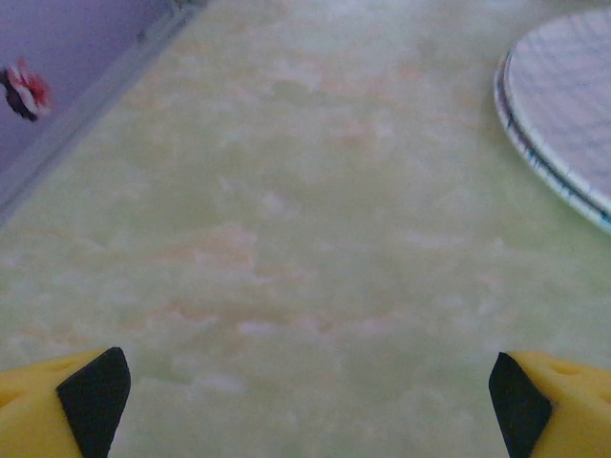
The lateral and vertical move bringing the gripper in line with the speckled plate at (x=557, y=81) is fifteen centimetres to the right and four centimetres up.
